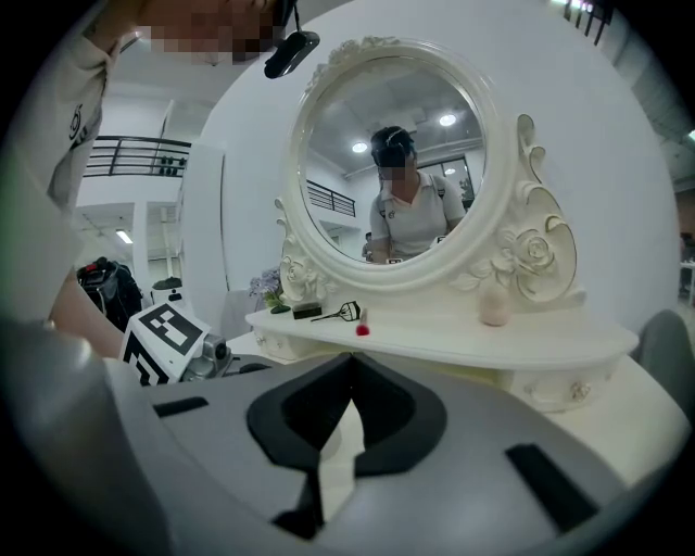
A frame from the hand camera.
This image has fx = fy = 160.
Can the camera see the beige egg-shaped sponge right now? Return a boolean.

true

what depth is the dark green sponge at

not in the image

